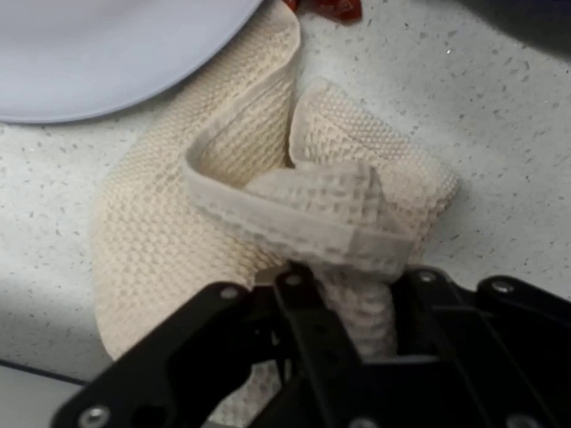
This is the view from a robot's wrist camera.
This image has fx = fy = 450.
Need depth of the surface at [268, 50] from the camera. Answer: The depth is 20.2 cm.
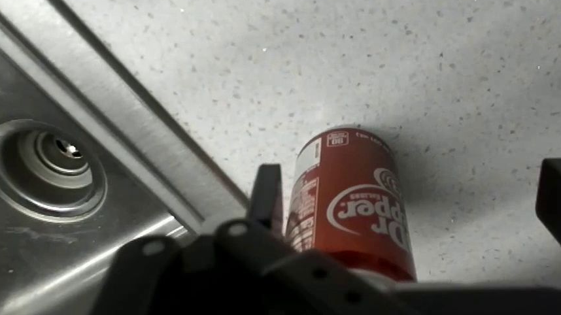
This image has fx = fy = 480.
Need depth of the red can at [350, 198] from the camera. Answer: The depth is 20.3 cm.
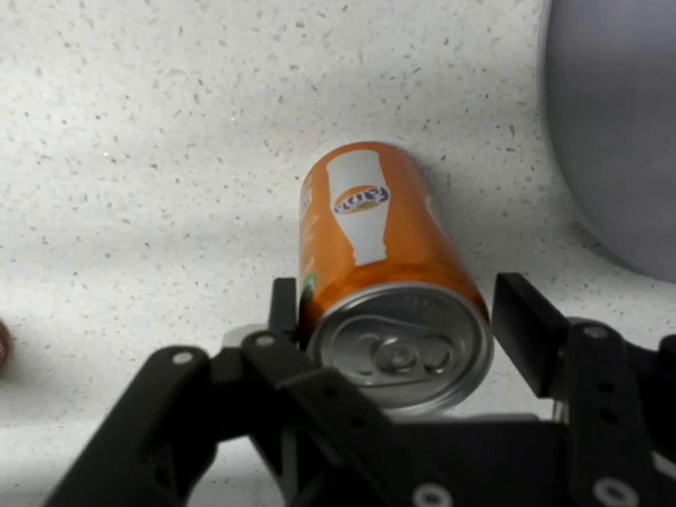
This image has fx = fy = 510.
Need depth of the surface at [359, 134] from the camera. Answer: The depth is 22.0 cm.
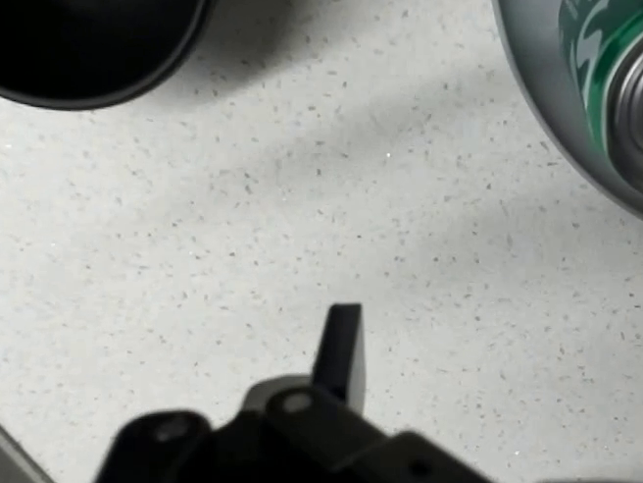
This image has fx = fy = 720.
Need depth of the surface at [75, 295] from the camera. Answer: The depth is 38.5 cm.
